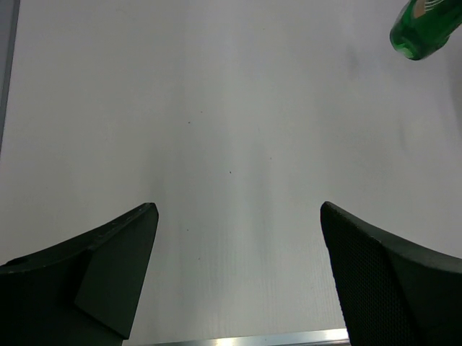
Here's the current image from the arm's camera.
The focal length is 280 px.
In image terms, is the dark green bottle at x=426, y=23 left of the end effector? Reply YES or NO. NO
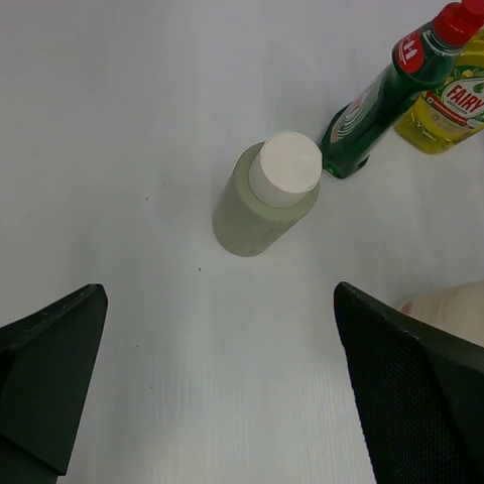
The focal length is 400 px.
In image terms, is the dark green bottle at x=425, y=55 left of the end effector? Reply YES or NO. NO
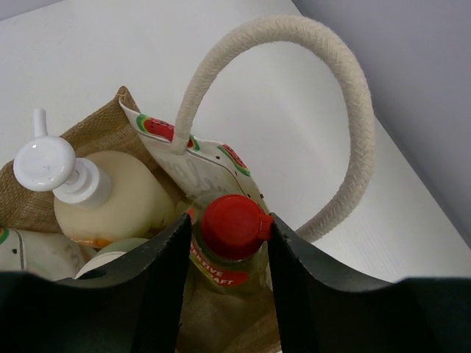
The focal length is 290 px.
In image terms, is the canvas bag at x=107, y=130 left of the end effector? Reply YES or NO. YES
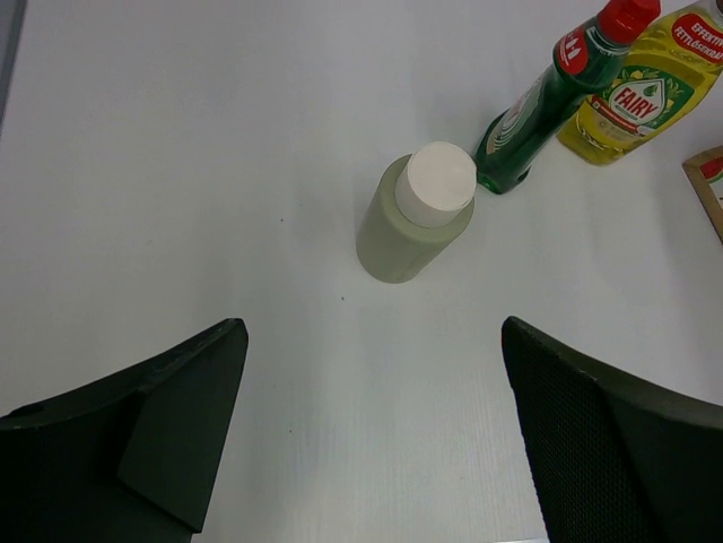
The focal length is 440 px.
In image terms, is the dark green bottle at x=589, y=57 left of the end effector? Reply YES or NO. NO
